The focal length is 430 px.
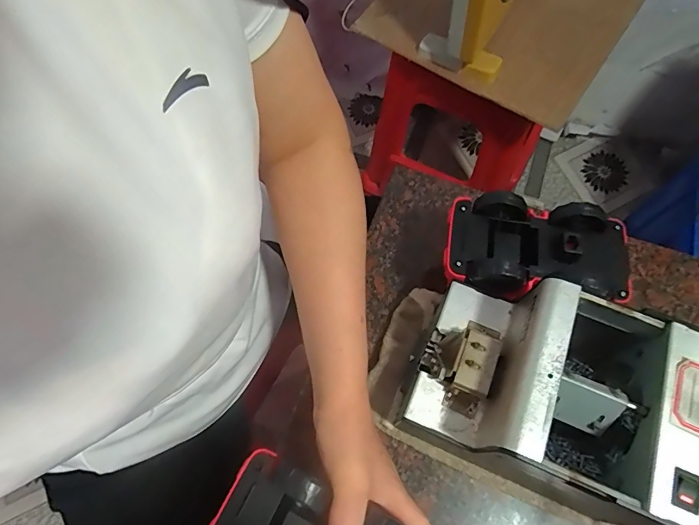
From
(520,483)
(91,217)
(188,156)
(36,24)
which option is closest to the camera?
(36,24)

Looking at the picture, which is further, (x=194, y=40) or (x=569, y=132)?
(x=569, y=132)

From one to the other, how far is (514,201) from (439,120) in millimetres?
1088

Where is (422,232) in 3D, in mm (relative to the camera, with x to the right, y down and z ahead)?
(82, -33, 477)

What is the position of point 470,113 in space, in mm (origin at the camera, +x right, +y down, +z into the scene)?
(230, -283, 812)

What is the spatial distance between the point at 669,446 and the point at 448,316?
15.8 centimetres

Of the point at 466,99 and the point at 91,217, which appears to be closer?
the point at 91,217

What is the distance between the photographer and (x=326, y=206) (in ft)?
1.092

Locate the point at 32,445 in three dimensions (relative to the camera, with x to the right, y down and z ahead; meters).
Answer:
(-0.137, 0.079, 0.185)

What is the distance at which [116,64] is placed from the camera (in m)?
0.167

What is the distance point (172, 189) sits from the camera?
0.190 m

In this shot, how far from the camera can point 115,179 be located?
6.85 inches

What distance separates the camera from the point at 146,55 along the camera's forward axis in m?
0.176

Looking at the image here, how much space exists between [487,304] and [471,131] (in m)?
1.150

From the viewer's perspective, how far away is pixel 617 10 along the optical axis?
750 mm

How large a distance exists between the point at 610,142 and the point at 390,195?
1.161m

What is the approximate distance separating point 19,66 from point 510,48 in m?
0.958

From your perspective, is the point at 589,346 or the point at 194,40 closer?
the point at 194,40

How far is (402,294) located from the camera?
44.1 centimetres

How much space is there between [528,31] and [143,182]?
90.7 centimetres

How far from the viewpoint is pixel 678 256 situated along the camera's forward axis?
1.510ft

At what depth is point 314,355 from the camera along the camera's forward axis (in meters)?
0.332

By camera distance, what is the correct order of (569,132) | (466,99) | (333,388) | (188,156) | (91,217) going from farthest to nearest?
(569,132), (466,99), (333,388), (188,156), (91,217)
